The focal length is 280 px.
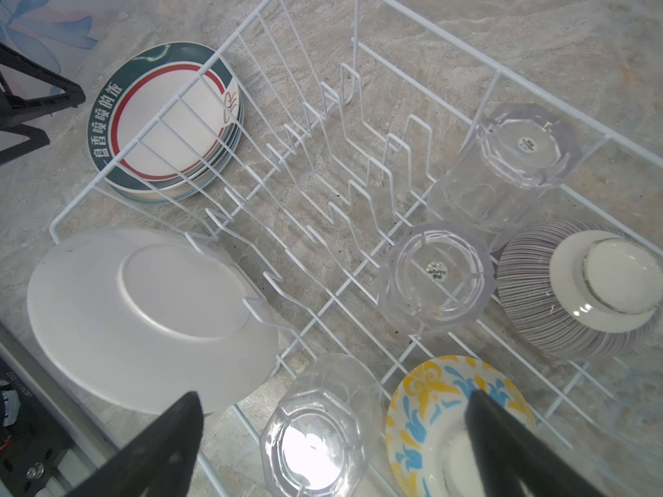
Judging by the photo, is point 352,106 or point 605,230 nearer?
point 605,230

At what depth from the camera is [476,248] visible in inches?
7.03

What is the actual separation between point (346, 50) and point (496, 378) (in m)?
0.39

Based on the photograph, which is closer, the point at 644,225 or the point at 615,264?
the point at 615,264

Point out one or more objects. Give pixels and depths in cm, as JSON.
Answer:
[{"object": "cup", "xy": [320, 430], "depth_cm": 16.6}, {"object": "floral bowl", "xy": [423, 400], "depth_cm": 20.7}, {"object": "striped bowl", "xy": [582, 296], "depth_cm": 19.3}, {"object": "white plate", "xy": [143, 310], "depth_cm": 18.2}]

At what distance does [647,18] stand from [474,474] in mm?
477

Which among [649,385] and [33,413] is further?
[33,413]

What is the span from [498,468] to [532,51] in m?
0.41

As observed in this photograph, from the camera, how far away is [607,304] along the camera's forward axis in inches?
7.23

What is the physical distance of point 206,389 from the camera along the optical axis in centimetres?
18.2

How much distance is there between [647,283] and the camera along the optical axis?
183mm

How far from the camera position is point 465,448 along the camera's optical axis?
182mm

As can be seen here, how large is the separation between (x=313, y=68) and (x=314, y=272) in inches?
9.93

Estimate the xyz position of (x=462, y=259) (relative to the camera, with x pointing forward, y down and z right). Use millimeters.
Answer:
(179, 7, 84)

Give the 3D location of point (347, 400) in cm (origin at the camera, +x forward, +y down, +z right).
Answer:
(17.9, 9.2, 1.0)

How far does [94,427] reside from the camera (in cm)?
31.5

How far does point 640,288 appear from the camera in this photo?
18.3cm

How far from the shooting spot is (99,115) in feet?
1.19
